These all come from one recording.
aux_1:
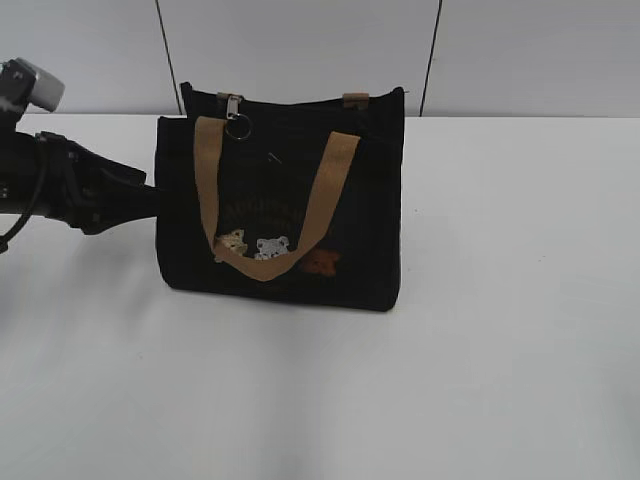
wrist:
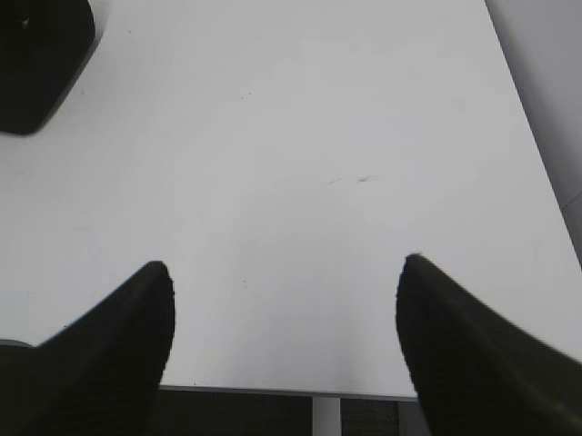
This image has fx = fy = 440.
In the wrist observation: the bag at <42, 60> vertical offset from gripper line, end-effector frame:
Up 1.0 inches.
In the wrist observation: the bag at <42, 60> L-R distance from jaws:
Left 8.0 inches.
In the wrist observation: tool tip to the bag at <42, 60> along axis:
12.0 inches.
